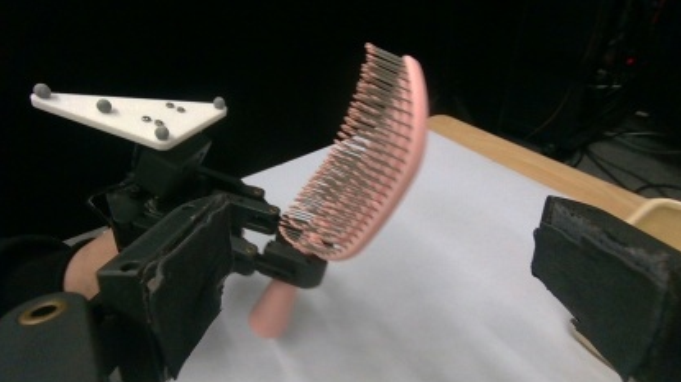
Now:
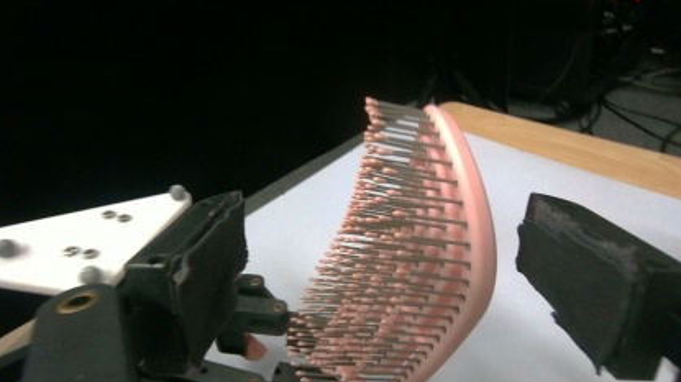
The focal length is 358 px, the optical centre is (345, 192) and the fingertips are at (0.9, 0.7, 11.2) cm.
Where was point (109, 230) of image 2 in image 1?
[169, 114]
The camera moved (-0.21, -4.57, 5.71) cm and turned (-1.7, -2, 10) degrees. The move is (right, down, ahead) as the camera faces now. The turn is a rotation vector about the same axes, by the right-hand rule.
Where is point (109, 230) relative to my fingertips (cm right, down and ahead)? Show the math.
In image 1: (169, 114)
Lens distortion: small
Corrected for the turn = (169, 114) rotated by (1.7, 2, -10) degrees = (172, 135)
Shift in y = 135 − 230 = -95 px
Pixels from centre = 135 − 192 = -57 px
Depth = (focal length × move down − pixels from centre × move ahead) ÷ shift = (358 × (-4.57) − (-57) × 5.71) ÷ (-95) = (-1636.06 − (-325.47)) ÷ (-95) = -1310.59 ÷ (-95) = 13.8 cm
Right of the camera = (x − centre x) × depth ÷ focal length = (109 − 345) × 13.8 ÷ 358 = -9.1 cm
Down from the camera = (y − centre y) × depth ÷ focal length = (230 − 192) × 13.8 ÷ 358 = 1.5 cm
From the fingertips = (right, down, depth) − fingertips = (-9.1, 1.5, 13.8) − (0.9, 0.7, 11.2) = (-10.0, 0.8, 2.6) cm
Between the fingers? no
